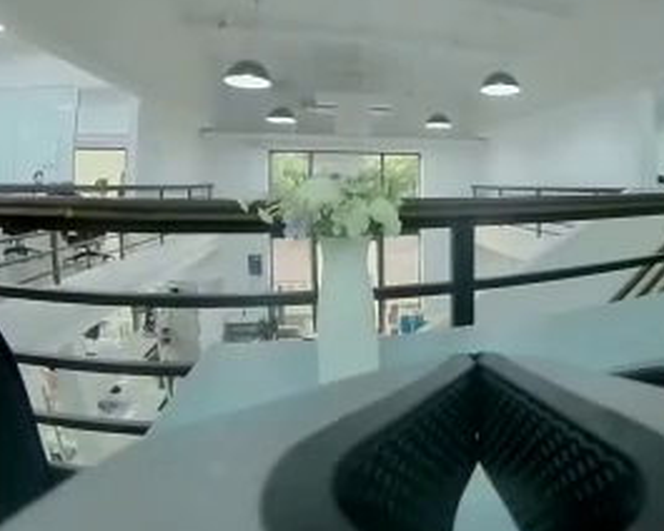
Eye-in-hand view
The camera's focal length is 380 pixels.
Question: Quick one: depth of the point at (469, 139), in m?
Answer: 5.775

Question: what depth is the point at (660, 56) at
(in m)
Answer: 2.411

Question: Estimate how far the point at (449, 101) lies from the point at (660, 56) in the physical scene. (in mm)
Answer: 3704

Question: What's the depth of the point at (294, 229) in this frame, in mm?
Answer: 540

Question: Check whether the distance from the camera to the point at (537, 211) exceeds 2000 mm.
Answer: no

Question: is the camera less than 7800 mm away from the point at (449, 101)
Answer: yes

